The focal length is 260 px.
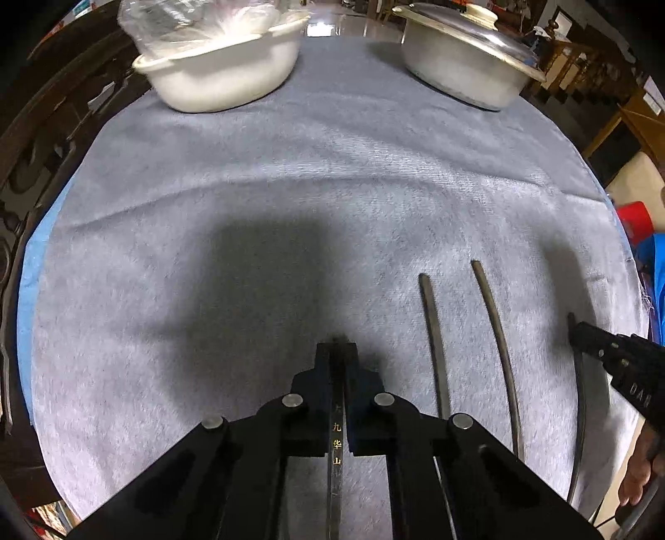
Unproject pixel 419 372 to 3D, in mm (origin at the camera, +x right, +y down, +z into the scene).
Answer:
(48, 48, 128)

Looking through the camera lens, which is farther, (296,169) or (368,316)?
(296,169)

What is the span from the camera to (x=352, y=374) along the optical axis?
0.093 meters

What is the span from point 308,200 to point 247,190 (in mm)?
43

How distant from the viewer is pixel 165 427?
0.106 m

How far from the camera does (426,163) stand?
17.8 centimetres

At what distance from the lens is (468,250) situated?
0.155 m

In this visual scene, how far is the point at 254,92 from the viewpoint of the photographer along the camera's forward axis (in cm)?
18.3

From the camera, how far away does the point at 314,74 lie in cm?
21.9

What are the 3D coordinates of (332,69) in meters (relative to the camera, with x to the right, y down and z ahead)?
(0.001, -0.262, 0.228)

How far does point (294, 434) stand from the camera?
0.066 m

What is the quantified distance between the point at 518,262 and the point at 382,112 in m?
0.178

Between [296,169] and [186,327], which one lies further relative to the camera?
[296,169]

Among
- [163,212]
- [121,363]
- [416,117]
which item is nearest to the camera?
[121,363]

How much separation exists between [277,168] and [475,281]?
156mm

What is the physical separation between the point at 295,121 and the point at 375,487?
26.8 centimetres

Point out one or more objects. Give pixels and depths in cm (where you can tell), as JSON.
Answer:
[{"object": "dark chopstick", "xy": [336, 448]}, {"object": "lidded metal pot", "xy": [469, 70]}, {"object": "grey cloth", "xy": [290, 200], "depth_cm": 15.7}, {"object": "white bowl", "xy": [220, 78], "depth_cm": 14.8}, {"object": "table", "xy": [124, 180], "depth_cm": 15.6}]

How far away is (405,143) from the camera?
184mm
